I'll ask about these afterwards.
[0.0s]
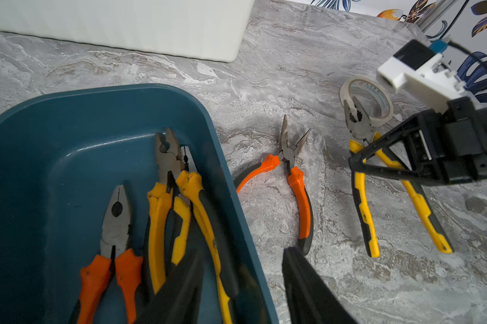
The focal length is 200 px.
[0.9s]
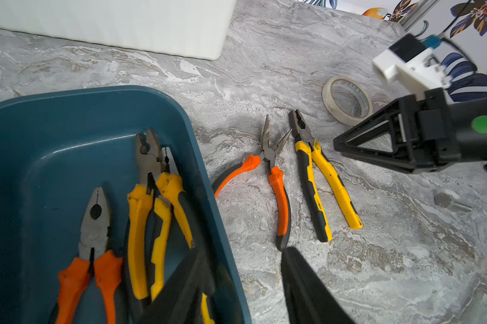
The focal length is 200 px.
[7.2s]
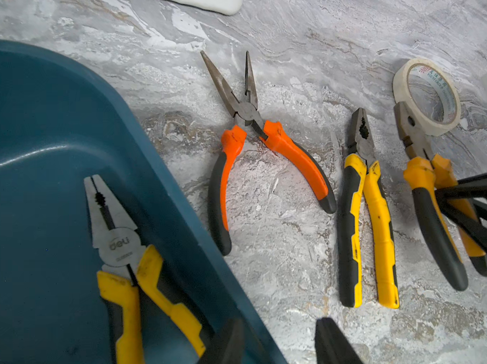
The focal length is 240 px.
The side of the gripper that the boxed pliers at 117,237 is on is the left.
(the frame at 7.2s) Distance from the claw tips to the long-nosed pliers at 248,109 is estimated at 0.15 m.
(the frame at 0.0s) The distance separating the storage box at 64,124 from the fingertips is 0.20 m.
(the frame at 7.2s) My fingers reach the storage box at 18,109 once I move 0.14 m to the left, 0.07 m up and 0.07 m forward.
